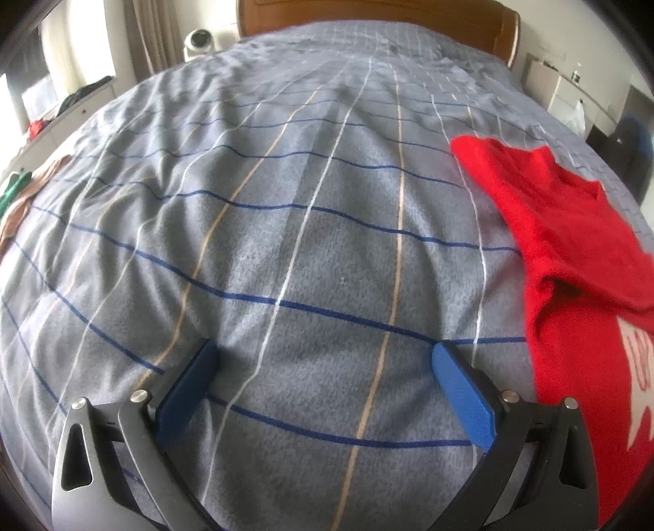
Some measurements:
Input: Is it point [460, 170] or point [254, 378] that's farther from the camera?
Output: Point [460, 170]
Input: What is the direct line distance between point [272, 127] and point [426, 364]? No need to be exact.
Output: 20 centimeters
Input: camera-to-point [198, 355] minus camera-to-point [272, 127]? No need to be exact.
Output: -10 centimeters
